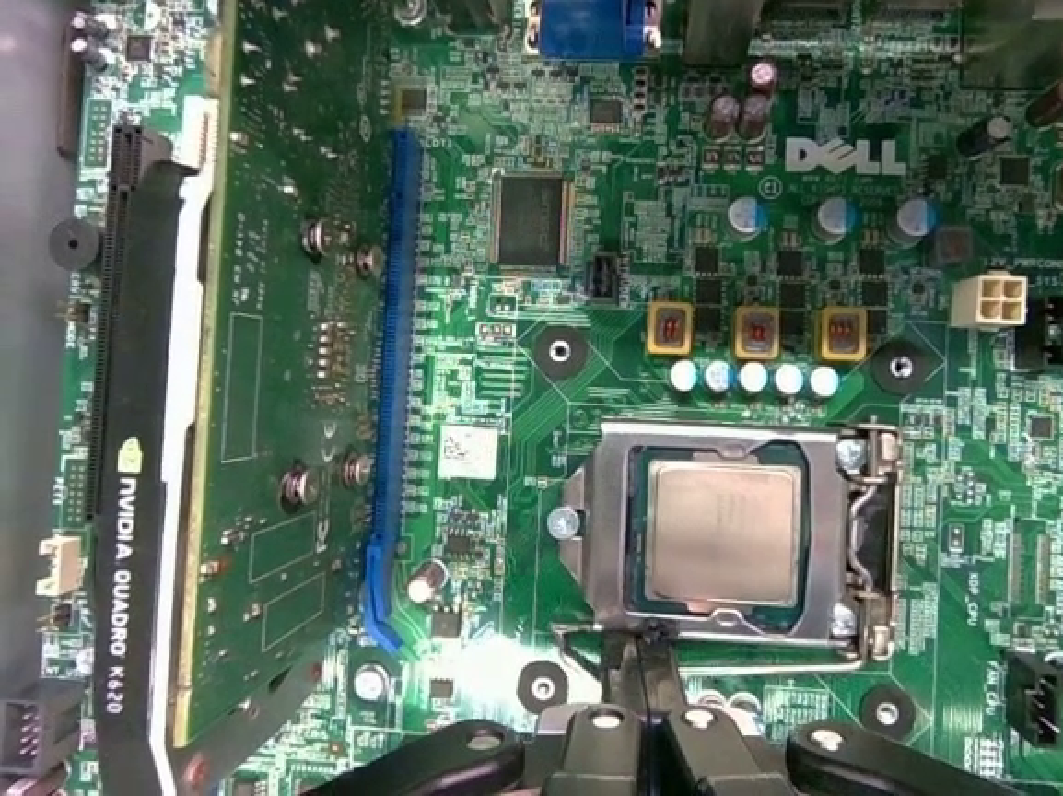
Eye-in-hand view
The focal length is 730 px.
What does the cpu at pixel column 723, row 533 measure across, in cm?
around 3.3 cm

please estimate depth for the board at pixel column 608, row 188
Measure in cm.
around 16.6 cm

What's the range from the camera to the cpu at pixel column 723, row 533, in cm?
around 15.7 cm

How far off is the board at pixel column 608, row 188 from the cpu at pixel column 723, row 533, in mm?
around 80 mm

